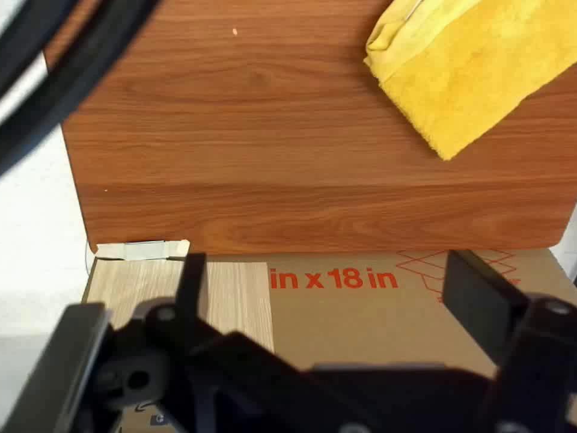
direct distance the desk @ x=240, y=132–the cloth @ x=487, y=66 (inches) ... 10
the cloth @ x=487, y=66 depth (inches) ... 18
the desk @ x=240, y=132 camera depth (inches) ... 19
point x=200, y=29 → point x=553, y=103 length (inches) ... 15
